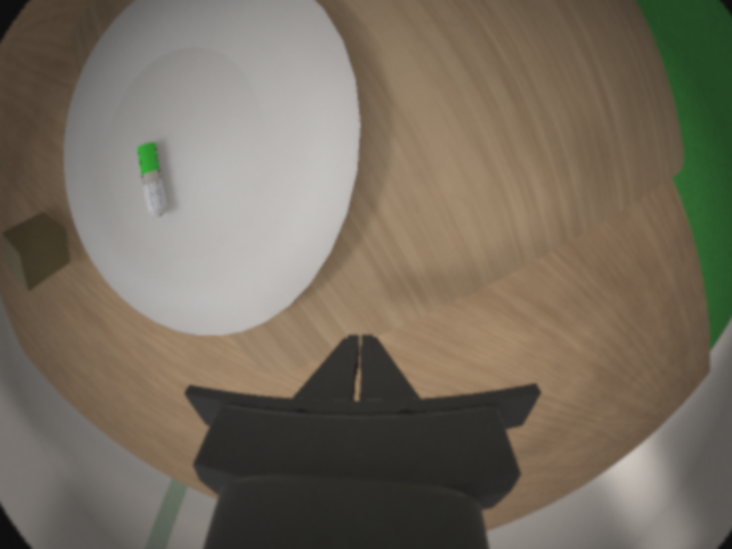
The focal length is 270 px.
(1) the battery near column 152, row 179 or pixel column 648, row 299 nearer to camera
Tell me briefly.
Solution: the battery near column 152, row 179
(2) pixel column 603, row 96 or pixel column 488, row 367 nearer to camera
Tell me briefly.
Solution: pixel column 603, row 96
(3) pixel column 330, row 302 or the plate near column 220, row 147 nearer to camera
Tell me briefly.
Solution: the plate near column 220, row 147
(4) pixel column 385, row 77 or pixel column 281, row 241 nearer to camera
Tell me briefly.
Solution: pixel column 385, row 77
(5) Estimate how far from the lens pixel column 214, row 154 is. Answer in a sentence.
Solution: Its depth is about 13.8cm.
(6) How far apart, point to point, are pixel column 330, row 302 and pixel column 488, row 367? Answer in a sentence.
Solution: My estimate is 14.8cm.
